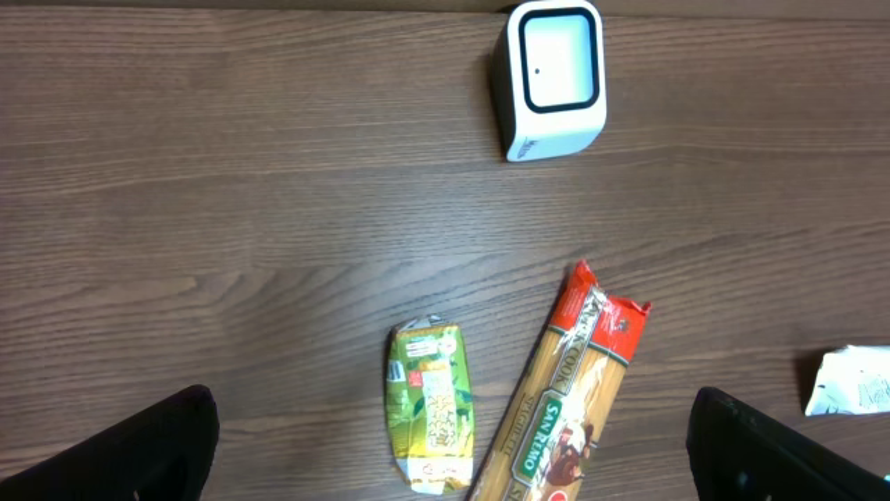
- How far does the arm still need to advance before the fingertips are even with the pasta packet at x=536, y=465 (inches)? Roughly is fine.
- 7 inches.
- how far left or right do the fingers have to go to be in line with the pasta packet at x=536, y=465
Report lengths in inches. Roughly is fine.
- Right by 3 inches.
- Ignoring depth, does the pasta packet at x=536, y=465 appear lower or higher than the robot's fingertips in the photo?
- Lower.
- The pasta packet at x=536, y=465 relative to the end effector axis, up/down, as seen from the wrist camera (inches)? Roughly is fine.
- Down by 10 inches.
